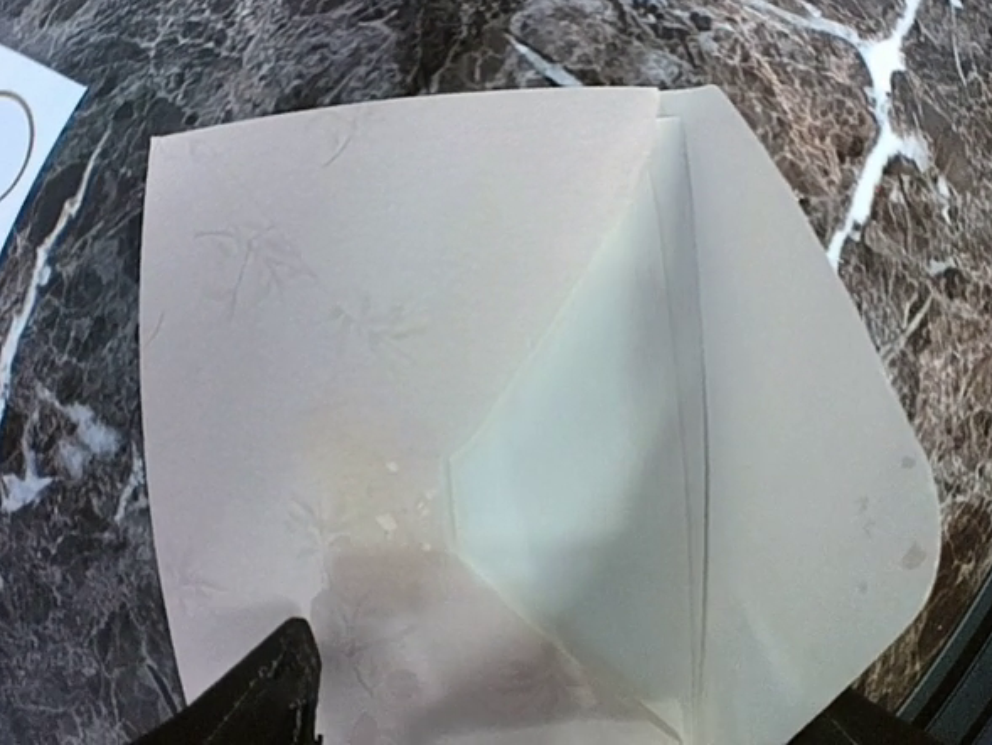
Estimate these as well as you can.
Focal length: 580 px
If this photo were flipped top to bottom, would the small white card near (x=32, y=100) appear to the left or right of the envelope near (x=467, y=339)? left
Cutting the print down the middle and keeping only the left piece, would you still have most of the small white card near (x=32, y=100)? yes
